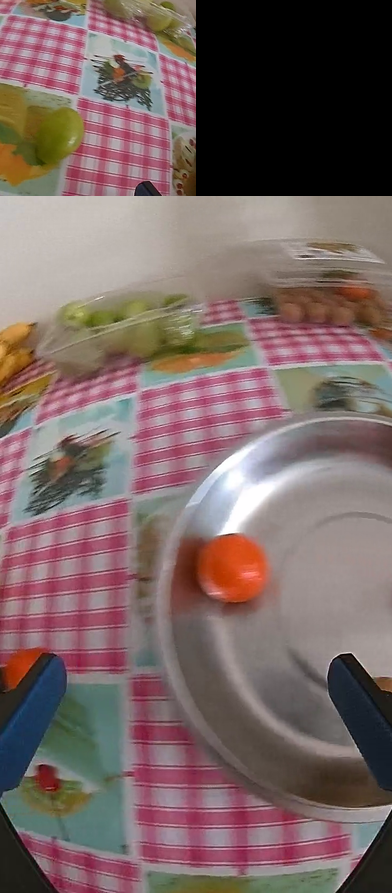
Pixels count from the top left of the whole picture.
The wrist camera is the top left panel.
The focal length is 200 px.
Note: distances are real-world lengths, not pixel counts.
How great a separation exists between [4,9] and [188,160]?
355 mm

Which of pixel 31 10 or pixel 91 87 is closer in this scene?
pixel 91 87

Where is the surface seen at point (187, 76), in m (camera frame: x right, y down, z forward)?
(0.158, -0.040, 0.330)

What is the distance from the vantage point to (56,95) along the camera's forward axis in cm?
22.7

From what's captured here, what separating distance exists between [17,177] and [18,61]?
143 mm

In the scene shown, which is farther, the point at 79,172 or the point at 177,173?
the point at 177,173

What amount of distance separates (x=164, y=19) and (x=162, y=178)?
10.56 inches

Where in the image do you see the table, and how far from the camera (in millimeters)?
(33, 48), 256 millimeters

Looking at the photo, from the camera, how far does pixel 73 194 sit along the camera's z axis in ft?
0.572

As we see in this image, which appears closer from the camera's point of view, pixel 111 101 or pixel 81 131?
pixel 81 131

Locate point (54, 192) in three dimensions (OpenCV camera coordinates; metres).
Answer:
(-0.038, 0.088, 0.170)

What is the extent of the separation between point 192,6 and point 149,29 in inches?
8.13

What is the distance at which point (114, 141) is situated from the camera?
0.718 feet

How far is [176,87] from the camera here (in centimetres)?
30.4

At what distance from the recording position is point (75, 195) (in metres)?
0.174

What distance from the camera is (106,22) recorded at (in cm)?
33.4

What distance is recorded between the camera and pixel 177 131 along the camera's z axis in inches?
10.11

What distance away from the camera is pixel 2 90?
208 millimetres
